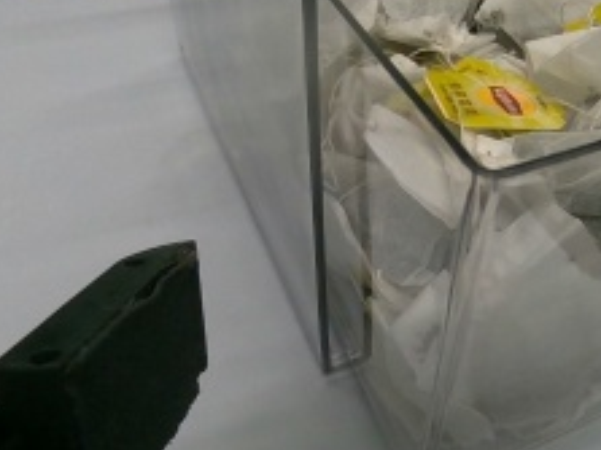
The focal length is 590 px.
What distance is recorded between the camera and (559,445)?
0.142 meters

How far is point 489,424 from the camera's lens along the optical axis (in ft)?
0.331

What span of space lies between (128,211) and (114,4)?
165 millimetres

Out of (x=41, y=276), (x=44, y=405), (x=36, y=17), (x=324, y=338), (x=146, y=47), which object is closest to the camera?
(x=44, y=405)

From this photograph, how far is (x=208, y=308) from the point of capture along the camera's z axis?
0.181 meters

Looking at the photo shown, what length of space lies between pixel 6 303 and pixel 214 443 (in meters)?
0.081

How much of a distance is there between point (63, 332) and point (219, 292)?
0.113 metres

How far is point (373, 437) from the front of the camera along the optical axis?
0.485 feet

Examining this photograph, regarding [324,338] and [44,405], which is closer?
[44,405]

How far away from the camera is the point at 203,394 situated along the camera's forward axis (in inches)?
6.33

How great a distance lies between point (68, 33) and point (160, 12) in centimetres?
4.6

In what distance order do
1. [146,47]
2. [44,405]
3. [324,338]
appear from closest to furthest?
1. [44,405]
2. [324,338]
3. [146,47]

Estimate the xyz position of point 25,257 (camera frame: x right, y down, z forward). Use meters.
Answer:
(-0.087, 0.011, 0.200)

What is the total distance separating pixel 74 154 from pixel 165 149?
34mm

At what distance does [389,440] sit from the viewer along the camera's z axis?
141mm

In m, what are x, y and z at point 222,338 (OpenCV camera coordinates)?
(-0.022, 0.033, 0.173)

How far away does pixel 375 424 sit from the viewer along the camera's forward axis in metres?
0.150

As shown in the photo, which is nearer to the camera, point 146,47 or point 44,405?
point 44,405

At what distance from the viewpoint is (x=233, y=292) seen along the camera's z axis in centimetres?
18.5

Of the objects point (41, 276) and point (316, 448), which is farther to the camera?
point (41, 276)

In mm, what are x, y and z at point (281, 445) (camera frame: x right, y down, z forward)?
(-4, 56, 149)

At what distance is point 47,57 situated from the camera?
11.35 inches

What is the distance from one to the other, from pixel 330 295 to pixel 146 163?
0.128 meters
